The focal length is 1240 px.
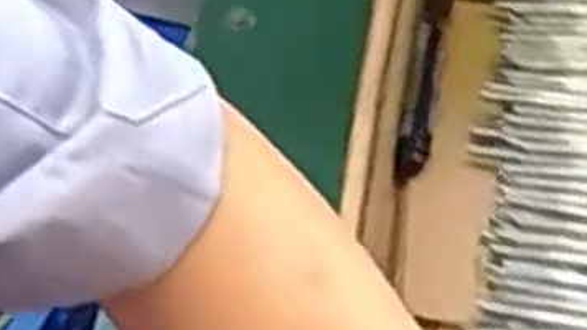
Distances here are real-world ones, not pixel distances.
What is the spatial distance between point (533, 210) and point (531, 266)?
0.101ft

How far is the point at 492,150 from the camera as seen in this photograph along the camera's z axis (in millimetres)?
593

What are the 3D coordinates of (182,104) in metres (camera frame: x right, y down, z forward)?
(-0.032, -0.017, 0.351)

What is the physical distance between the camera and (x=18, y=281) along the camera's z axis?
0.353 metres

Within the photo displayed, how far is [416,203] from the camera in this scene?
0.587 metres

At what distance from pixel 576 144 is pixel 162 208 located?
0.967 feet

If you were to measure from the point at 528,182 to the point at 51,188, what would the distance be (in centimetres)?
30.0

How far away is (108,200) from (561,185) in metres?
0.293

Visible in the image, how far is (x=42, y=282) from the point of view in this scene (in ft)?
1.163

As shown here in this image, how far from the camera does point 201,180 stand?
1.146 feet

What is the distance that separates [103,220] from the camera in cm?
33.2

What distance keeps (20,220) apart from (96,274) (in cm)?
3.5

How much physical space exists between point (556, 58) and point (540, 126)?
0.135ft

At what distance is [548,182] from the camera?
0.572 metres

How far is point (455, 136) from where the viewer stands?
1.966 feet

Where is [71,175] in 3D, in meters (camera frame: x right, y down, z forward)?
(-0.059, 0.003, 0.327)

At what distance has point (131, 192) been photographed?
335 millimetres

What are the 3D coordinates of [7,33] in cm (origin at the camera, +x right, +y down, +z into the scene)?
(-7.8, -3.5, 33.2)
